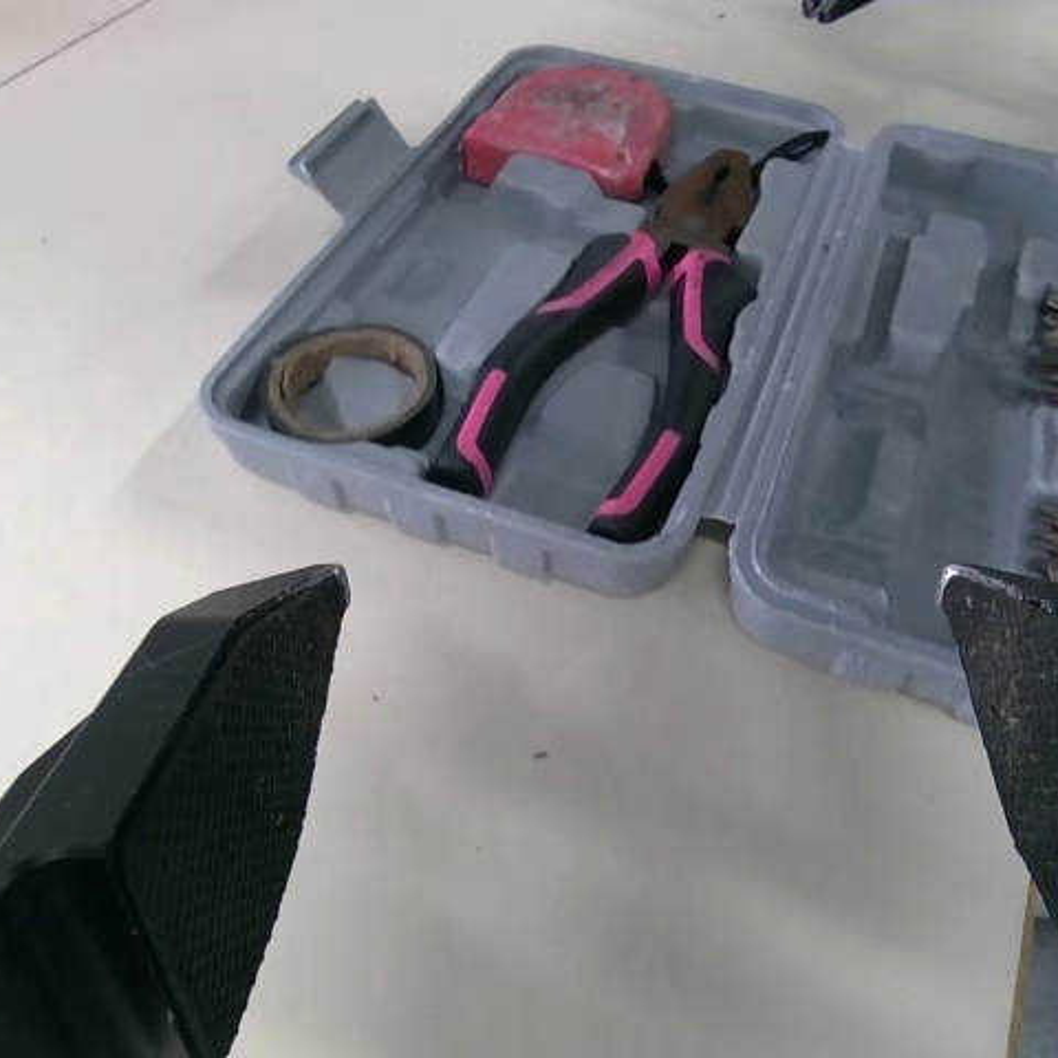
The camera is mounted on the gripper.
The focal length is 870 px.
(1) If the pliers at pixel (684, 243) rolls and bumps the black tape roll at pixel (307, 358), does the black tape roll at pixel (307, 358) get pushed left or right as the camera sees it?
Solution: left
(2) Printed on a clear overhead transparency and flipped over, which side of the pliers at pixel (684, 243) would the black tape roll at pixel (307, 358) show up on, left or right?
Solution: right
